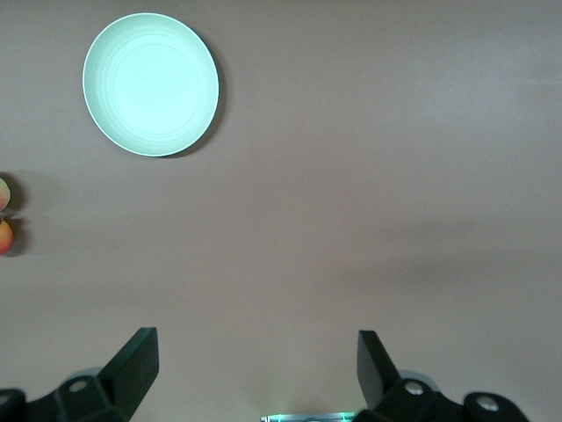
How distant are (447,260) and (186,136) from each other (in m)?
0.522

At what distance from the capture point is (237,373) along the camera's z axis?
679 millimetres

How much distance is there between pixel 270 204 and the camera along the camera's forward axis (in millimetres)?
616

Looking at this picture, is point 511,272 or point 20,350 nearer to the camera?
point 511,272

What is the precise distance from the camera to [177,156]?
60.4cm

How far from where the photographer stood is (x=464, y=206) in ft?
2.000

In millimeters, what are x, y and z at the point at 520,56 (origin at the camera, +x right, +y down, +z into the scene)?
(397, -260, 563)

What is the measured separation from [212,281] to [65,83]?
1.429ft

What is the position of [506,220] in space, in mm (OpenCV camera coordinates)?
(406, 14, 613)

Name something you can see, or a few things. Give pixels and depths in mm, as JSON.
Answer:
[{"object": "red-orange fruit", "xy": [3, 236], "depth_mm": 592}, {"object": "peach", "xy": [2, 192], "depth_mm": 584}, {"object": "mint green plate", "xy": [151, 83], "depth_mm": 578}]

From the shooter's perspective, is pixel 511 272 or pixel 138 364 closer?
pixel 138 364

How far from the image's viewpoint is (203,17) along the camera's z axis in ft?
1.844

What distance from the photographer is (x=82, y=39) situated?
57.1cm

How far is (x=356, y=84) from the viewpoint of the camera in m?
0.576

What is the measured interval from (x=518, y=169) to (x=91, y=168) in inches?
30.06

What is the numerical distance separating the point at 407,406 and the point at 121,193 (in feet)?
2.050

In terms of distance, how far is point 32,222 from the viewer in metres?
0.631

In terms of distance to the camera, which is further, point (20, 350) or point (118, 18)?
point (20, 350)
